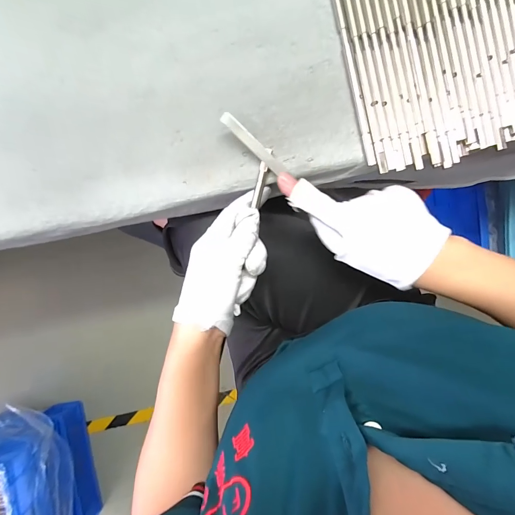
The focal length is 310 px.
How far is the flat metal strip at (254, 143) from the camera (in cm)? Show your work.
Opposite edges: (222, 114), (283, 172)
Actual size ≈ 7.2 cm
Size in the image = √((283 - 222)² + (172 - 114)²) = 84 px
Distance = focal length × actual size / size in the image = 310 × 7.2 / 84 = 26.6 cm
